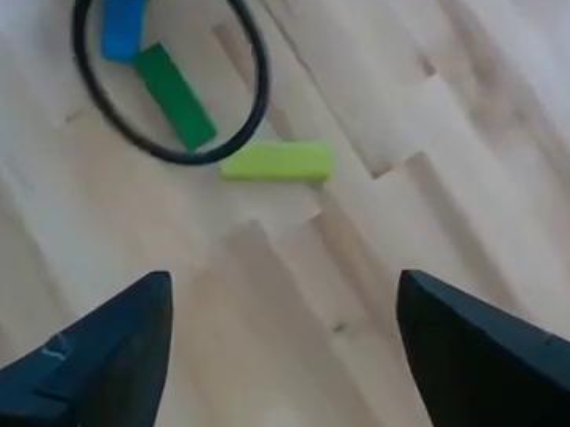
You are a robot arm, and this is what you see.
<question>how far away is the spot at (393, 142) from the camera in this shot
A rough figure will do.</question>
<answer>15 inches</answer>
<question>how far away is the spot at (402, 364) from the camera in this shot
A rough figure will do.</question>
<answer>14 inches</answer>
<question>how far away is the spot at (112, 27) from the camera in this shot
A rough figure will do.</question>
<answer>13 inches</answer>
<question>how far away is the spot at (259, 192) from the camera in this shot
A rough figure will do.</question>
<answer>14 inches</answer>
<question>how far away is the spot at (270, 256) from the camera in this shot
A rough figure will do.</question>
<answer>14 inches</answer>
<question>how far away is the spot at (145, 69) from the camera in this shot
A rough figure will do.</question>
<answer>14 inches</answer>
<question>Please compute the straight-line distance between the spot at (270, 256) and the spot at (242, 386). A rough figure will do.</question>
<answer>3 inches</answer>
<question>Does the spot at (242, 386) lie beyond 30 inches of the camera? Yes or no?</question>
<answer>No</answer>
